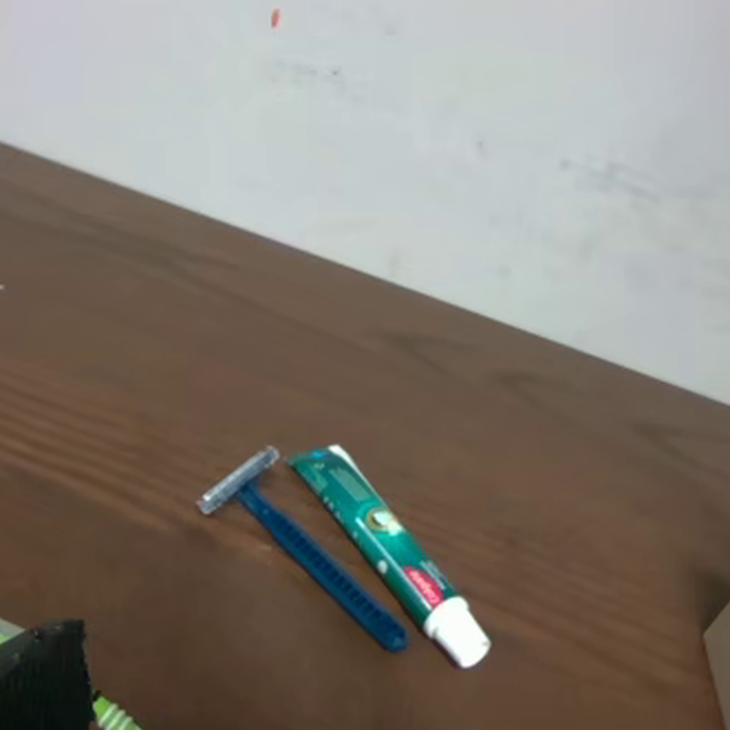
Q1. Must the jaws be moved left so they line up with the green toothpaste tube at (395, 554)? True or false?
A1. true

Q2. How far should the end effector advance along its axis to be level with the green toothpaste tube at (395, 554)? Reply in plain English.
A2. In the pointing direction, the distance still to close between the jaws and the green toothpaste tube at (395, 554) is 188 millimetres.

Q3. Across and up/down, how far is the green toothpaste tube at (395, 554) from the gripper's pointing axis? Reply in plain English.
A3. To line the gripper up with the green toothpaste tube at (395, 554) in its own frame, it should move 10 millimetres left and 132 millimetres down.

